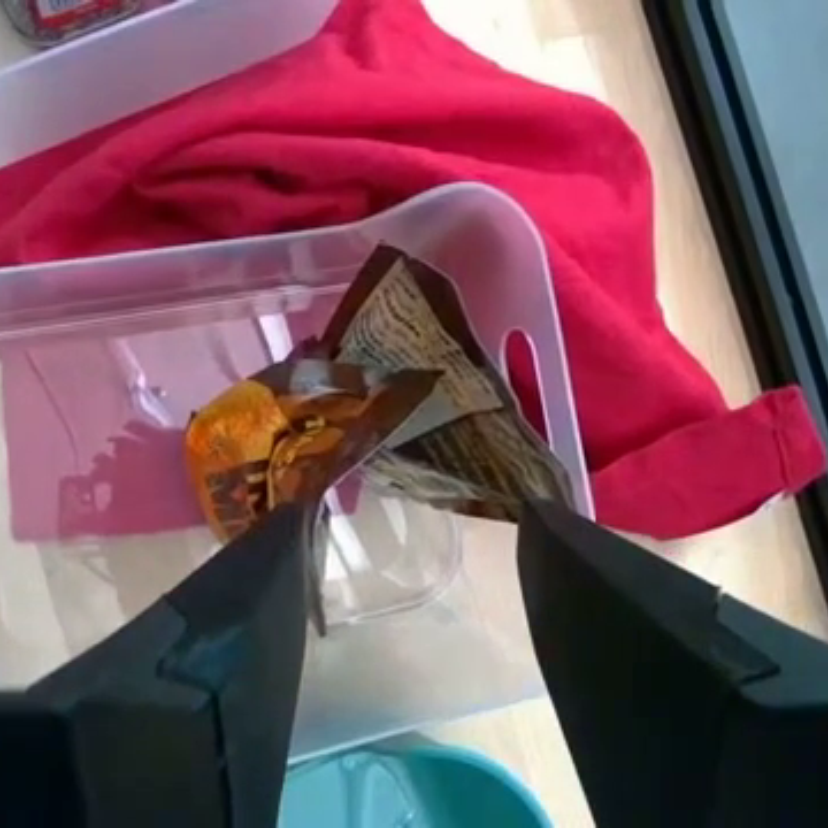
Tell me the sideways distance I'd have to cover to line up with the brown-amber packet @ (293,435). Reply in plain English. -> The sideways correction needed to align the end effector with the brown-amber packet @ (293,435) is 2.1 centimetres to the left.
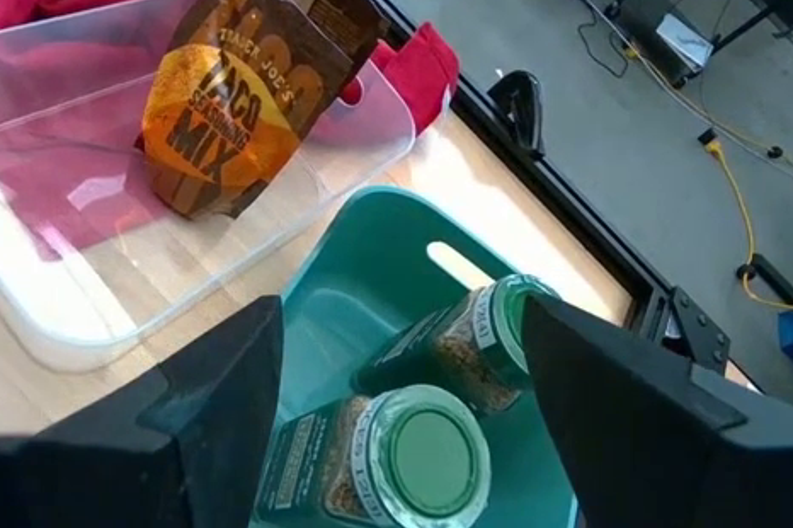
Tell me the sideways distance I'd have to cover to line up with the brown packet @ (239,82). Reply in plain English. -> The sideways correction needed to align the end effector with the brown packet @ (239,82) is 6.0 centimetres to the left.
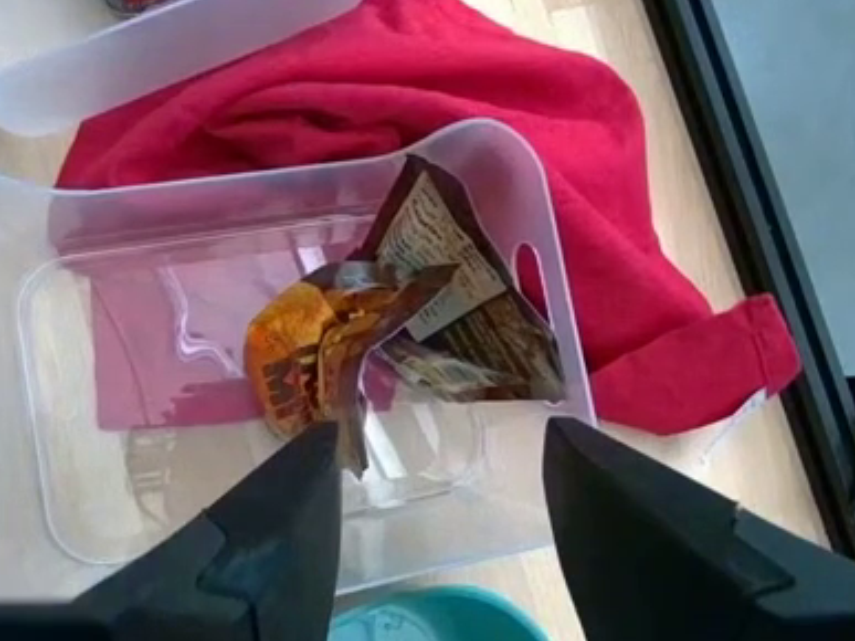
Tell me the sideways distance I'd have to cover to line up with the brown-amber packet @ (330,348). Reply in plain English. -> The sideways correction needed to align the end effector with the brown-amber packet @ (330,348) is 2.2 centimetres to the left.
